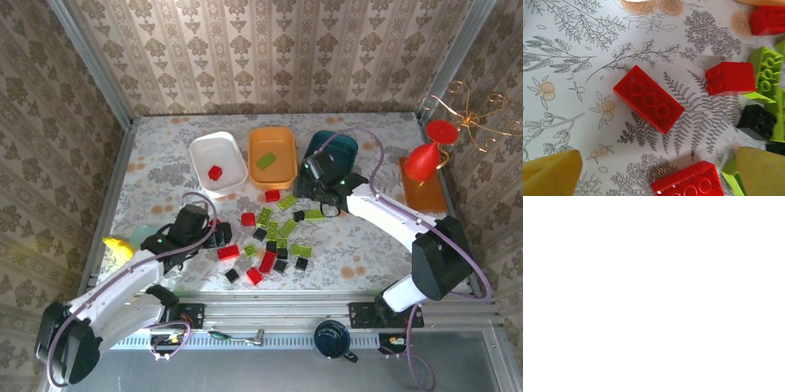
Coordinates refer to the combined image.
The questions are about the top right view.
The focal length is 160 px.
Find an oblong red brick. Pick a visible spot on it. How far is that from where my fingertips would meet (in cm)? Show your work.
Where the fingertips would meet: at (658, 156), depth ≈ 9.4 cm
Oblong red brick: at (648, 104), depth ≈ 14.9 cm
Ahead = object depth − fingertip depth = 14.9 − 9.4 = 5.5 cm
Right of the fingertips ≈ -0.8 cm
Down from the fingertips ≈ -2.8 cm
Distance = √(ahead² + right² + down²) = √(5.5² + (-0.8)² + (-2.8)²) = 6.2 cm
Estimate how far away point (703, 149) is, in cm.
17.9
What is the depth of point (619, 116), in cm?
16.2
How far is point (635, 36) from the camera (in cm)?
17.9
